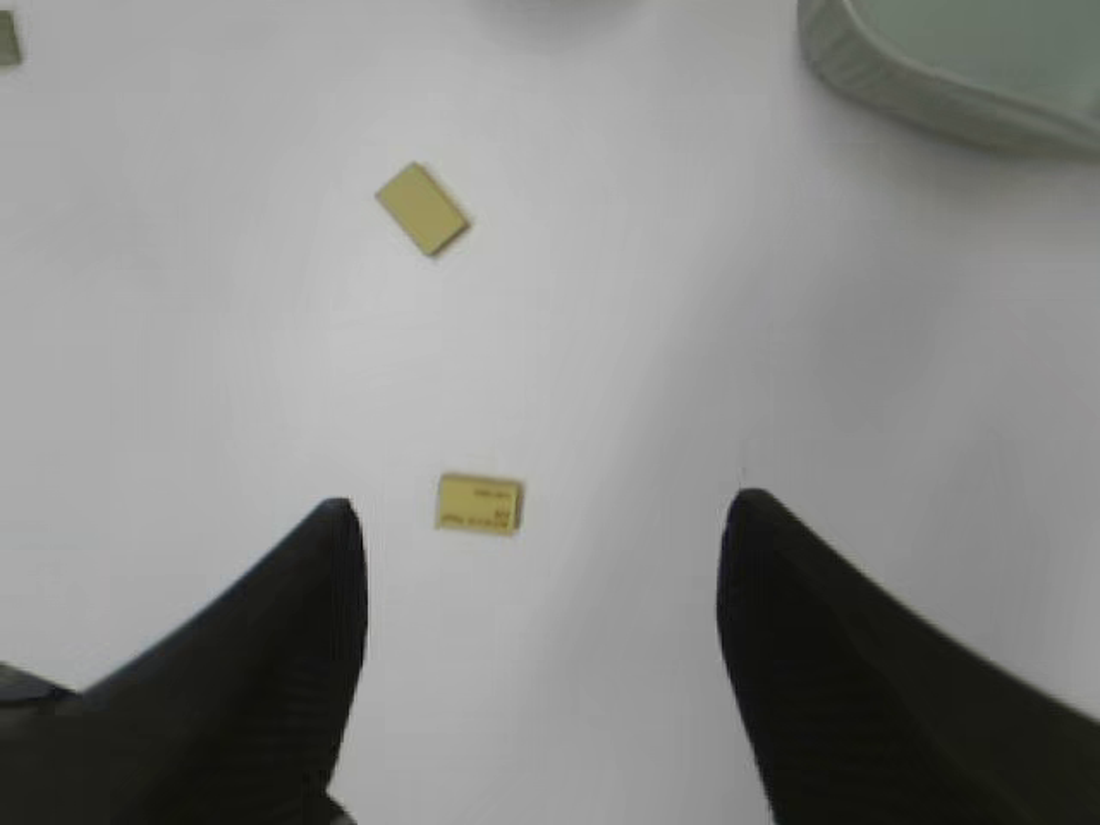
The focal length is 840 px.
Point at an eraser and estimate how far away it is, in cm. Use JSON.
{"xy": [480, 502], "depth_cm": 33.7}
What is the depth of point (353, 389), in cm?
34.4
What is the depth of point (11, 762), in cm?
6.3
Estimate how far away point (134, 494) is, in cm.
35.3
